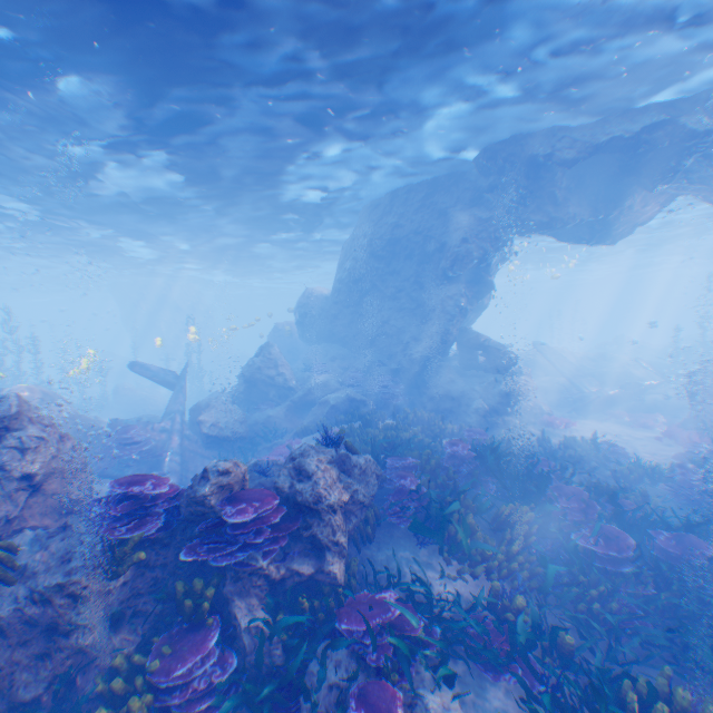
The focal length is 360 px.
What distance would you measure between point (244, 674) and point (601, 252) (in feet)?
152

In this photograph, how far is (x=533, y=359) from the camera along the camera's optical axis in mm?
30469

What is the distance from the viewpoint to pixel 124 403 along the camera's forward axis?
29.9m

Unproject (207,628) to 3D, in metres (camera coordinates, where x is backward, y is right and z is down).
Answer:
(-5.19, -2.17, 3.97)

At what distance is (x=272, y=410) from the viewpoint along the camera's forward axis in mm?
18031

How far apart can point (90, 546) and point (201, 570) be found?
6.05 ft

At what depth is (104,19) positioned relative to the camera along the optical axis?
7.83 m

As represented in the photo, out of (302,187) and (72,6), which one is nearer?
(72,6)

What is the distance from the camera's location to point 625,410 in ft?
78.7

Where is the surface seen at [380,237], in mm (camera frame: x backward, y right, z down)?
(-19266, 1294, -6412)

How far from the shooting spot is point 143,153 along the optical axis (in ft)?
44.7

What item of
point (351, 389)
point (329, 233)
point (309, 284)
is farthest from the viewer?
point (309, 284)

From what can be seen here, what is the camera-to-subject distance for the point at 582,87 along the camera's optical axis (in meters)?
10.8

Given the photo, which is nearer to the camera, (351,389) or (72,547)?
(72,547)

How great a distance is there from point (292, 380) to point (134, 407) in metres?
17.9

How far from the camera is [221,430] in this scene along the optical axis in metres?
15.0

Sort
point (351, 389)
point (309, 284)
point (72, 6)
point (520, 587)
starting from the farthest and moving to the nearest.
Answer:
1. point (309, 284)
2. point (351, 389)
3. point (72, 6)
4. point (520, 587)

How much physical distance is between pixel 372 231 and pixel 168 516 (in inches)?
664

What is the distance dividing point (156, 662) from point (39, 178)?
19305mm

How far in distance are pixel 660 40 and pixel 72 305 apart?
94.2m

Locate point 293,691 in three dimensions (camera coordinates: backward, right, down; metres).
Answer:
(-5.19, -0.92, 4.88)

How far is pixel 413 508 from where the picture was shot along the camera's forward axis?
780 centimetres

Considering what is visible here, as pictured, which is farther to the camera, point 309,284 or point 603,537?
point 309,284
